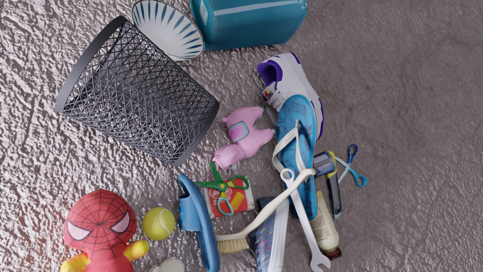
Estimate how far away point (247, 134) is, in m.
0.78
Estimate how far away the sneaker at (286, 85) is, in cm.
84.6
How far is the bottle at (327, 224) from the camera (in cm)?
82.6
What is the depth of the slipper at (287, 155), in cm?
78.8
